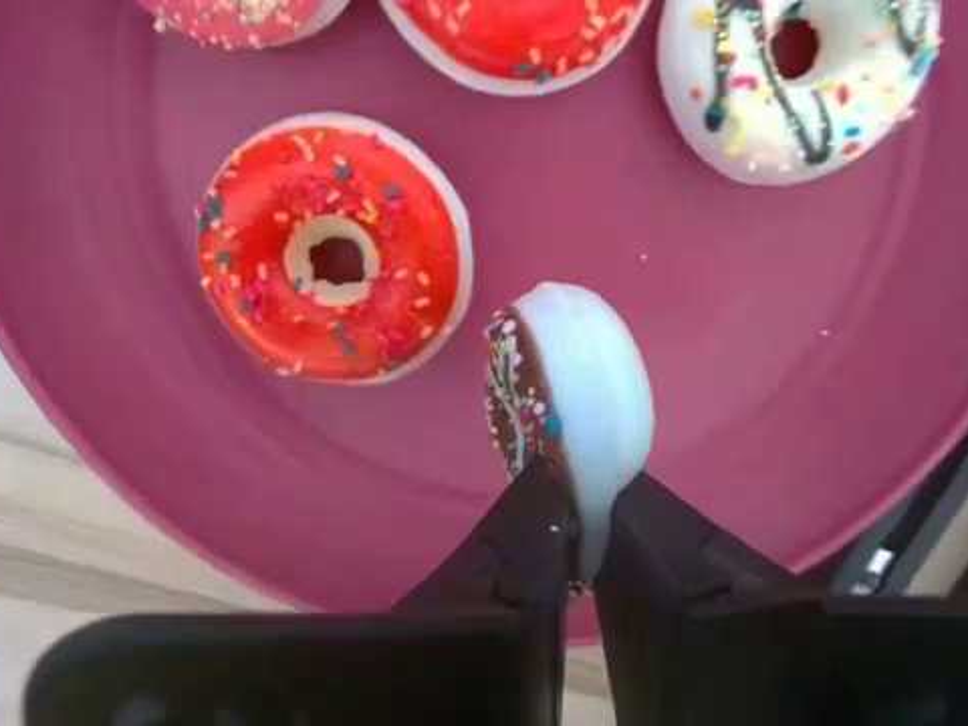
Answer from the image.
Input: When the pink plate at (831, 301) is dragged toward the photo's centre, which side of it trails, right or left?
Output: right
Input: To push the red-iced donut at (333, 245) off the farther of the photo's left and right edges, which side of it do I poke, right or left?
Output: left
